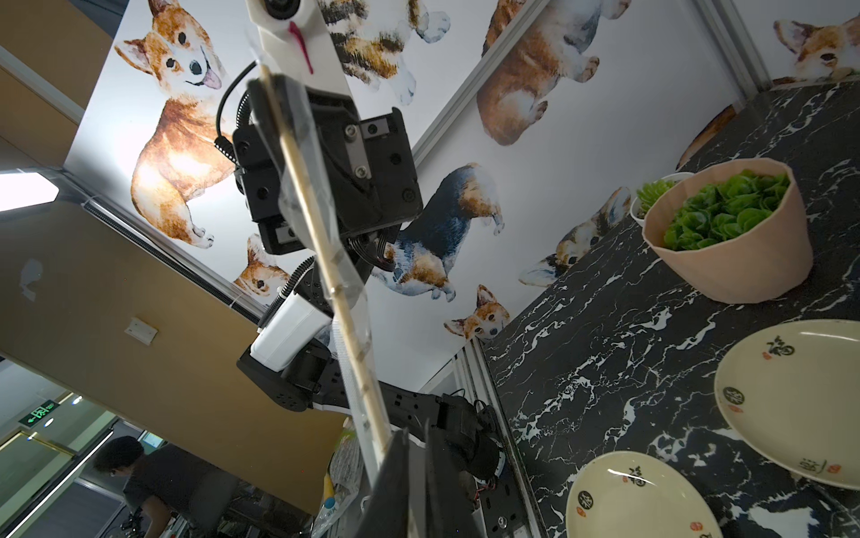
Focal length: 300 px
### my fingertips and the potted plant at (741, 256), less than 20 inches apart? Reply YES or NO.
YES.

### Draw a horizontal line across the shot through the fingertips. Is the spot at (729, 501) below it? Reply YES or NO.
YES.

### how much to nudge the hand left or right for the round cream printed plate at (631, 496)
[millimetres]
246 millimetres right.

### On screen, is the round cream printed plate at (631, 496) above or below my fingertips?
Below.

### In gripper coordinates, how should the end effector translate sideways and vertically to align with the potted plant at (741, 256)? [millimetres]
343 millimetres right, 40 millimetres down.

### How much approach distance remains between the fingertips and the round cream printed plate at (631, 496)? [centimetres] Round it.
14 centimetres.

